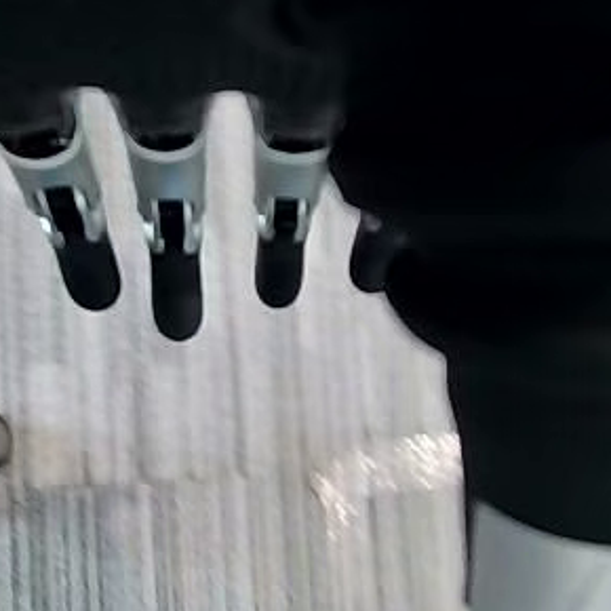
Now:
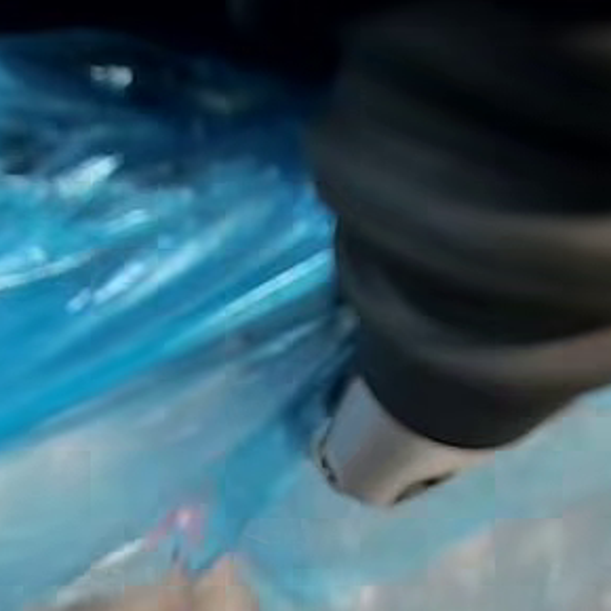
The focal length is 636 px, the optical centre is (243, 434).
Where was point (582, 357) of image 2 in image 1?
on the gripper
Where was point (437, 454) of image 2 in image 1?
on the gripper
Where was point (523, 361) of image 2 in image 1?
on the gripper
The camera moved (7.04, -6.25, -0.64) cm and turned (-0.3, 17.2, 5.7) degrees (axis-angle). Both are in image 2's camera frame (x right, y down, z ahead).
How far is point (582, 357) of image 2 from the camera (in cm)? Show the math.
Same point in image 1: it moves with the camera, so can't triangulate
Depth ≈ 6.4 cm
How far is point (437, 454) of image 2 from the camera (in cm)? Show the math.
Same point in image 1: it moves with the camera, so can't triangulate
Depth ≈ 8.8 cm
